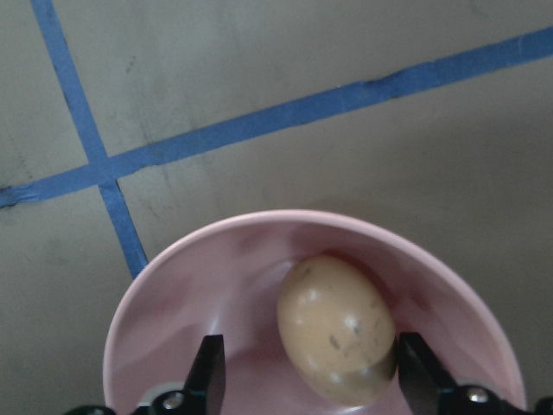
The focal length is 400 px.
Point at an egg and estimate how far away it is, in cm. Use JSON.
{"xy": [338, 328], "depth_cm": 13.7}
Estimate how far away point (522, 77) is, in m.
0.145
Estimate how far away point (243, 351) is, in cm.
17.8
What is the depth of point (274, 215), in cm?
11.9
